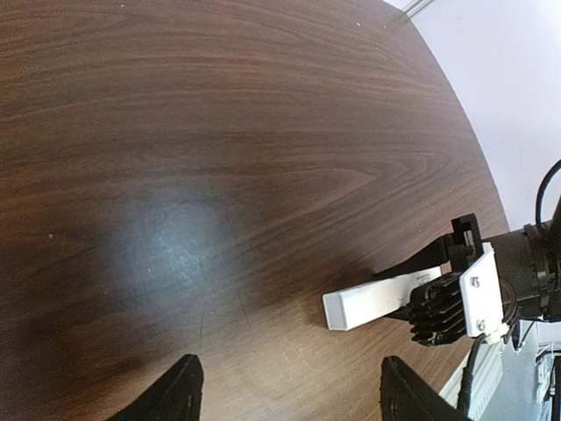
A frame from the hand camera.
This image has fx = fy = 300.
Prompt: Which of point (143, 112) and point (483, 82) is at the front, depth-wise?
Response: point (143, 112)

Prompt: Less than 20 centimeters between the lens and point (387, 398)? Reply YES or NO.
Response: YES

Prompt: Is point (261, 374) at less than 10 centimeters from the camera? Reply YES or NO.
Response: NO

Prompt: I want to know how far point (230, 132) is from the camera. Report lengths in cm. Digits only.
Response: 22.3

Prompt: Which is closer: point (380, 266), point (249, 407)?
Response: point (249, 407)

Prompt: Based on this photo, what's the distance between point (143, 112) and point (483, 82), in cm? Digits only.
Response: 75.0

